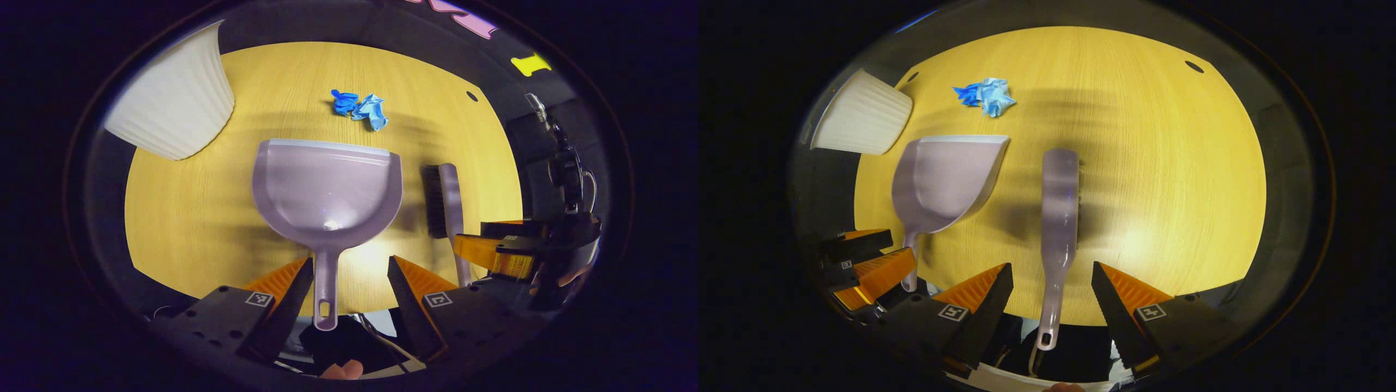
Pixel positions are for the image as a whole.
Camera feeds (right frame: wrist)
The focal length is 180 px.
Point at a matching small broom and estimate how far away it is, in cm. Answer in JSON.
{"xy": [1059, 207], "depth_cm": 16.1}
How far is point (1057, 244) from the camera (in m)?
0.160
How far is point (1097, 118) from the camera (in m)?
0.186
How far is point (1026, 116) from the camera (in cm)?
20.8
